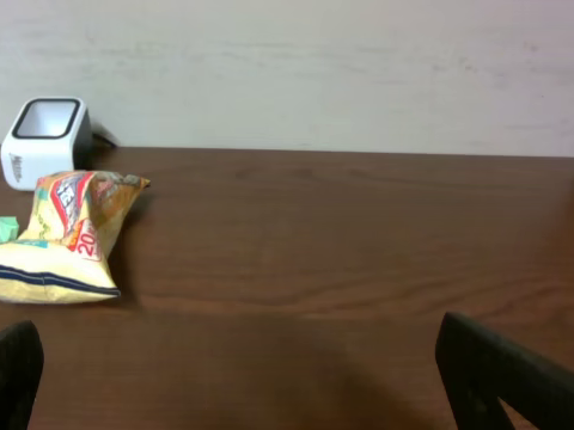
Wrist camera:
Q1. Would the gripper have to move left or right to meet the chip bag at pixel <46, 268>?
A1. For the chip bag at pixel <46, 268>, it's left.

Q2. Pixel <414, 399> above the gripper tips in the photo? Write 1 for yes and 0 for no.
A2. 0.

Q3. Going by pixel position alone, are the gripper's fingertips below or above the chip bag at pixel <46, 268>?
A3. The gripper's fingertips appear below the chip bag at pixel <46, 268> in the picture.

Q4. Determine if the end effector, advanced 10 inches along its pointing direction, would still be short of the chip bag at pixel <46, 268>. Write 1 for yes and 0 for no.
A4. 0

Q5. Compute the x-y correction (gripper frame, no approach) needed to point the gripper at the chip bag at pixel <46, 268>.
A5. You'd move 5.5 inches to the left and 3.4 inches down.

